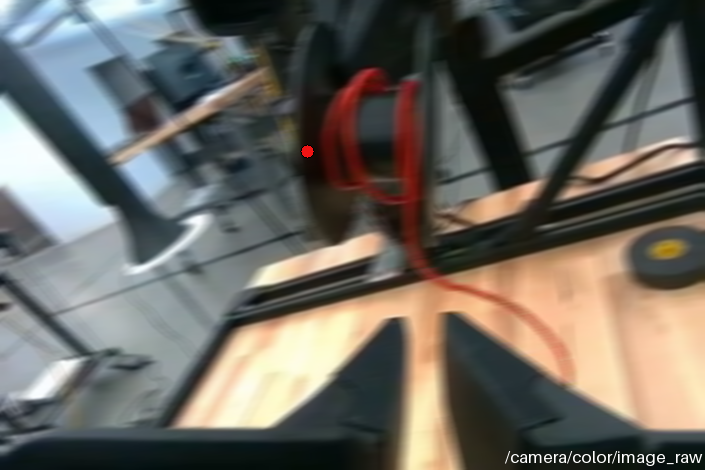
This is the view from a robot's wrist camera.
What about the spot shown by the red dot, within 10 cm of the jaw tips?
Yes.
